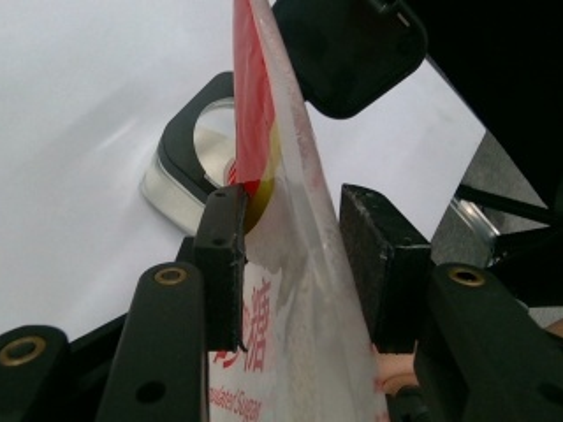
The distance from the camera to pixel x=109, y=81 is 10.3 in.
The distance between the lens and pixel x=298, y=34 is 7.9 in.
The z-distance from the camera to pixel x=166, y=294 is 2.7 in.
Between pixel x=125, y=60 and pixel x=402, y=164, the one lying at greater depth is pixel x=402, y=164.
